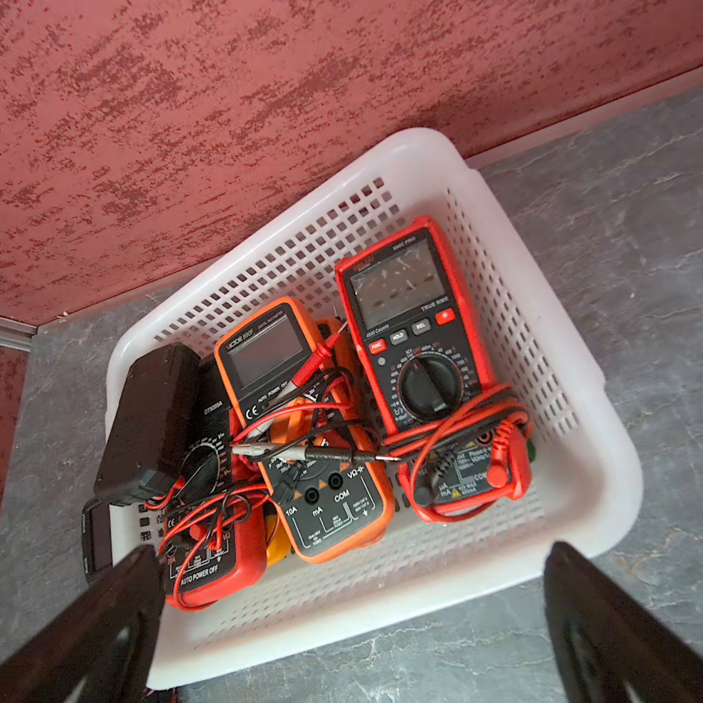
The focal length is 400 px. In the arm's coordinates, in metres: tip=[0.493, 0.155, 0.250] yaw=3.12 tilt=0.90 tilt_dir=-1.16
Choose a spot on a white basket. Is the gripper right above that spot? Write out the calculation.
White basket: at (429, 567)
Where the gripper would land: (480, 522)
Gap right in the picture ≈ -0.024 m
Gap up in the picture ≈ -0.021 m
Picture right, in the arm's axes = (cos(yaw), sin(yaw)) = (cos(3.12), sin(3.12)) = (-1.000, 0.022)
Picture up, in the arm's axes = (-sin(yaw), cos(yaw)) = (-0.022, -1.000)
Move = gap right × picture right + gap up × picture up = -0.024 × (-1.000, 0.022) + (-0.021) × (-0.022, -1.000) = (0.024, 0.020) m
New position = tip + move = (0.493, 0.155) + (0.024, 0.020) = (0.517, 0.175) m
Distance to move = √(0.024² + 0.020²) = 0.031 m
Lined up (within 0.02 m)? 0.031 ≥ 0.02, so no
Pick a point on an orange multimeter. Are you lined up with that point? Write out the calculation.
Orange multimeter: at (331, 499)
Where the gripper would land: (480, 522)
Gap right in the picture ≈ -0.090 m
Gap up in the picture ≈ 0.011 m
Picture right, in the arm's axes = (cos(yaw), sin(yaw)) = (cos(3.12), sin(3.12)) = (-1.000, 0.022)
Picture up, in the arm's axes = (-sin(yaw), cos(yaw)) = (-0.022, -1.000)
Move = gap right × picture right + gap up × picture up = -0.090 × (-1.000, 0.022) + 0.011 × (-0.022, -1.000) = (0.090, -0.013) m
New position = tip + move = (0.493, 0.155) + (0.090, -0.013) = (0.583, 0.142) m
Distance to move = √(0.090² + (-0.013)²) = 0.091 m
Lined up (within 0.02 m)? 0.091 ≥ 0.02, so no
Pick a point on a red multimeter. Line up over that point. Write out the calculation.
Red multimeter: at (409, 309)
Where the gripper would land: (480, 522)
Gap right in the picture ≈ -0.026 m
Gap up in the picture ≈ 0.120 m
Picture right, in the arm's axes = (cos(yaw), sin(yaw)) = (cos(3.12), sin(3.12)) = (-1.000, 0.022)
Picture up, in the arm's axes = (-sin(yaw), cos(yaw)) = (-0.022, -1.000)
Move = gap right × picture right + gap up × picture up = -0.026 × (-1.000, 0.022) + 0.120 × (-0.022, -1.000) = (0.023, -0.121) m
New position = tip + move = (0.493, 0.155) + (0.023, -0.121) = (0.516, 0.034) m
Distance to move = √(0.023² + (-0.121)²) = 0.123 m
Already lined up (within 0.02 m)? 0.123 ≥ 0.02, so no
